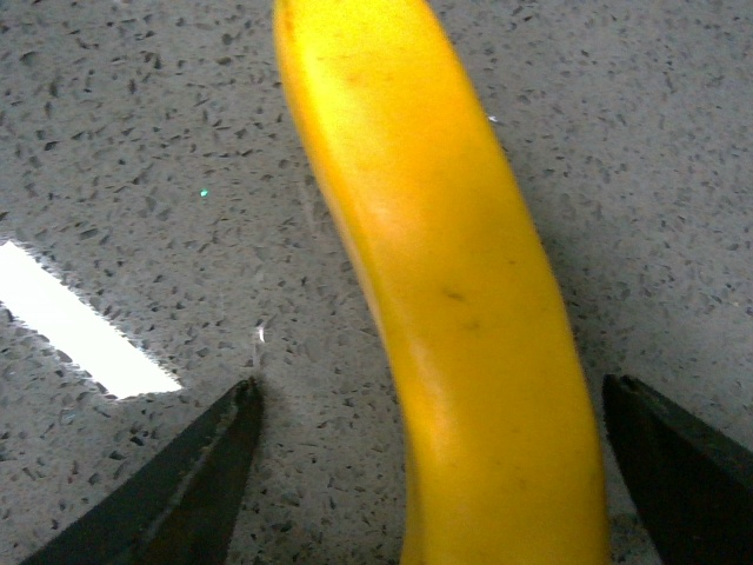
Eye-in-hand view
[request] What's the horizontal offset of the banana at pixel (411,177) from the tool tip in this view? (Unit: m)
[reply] 0.002 m to the left.
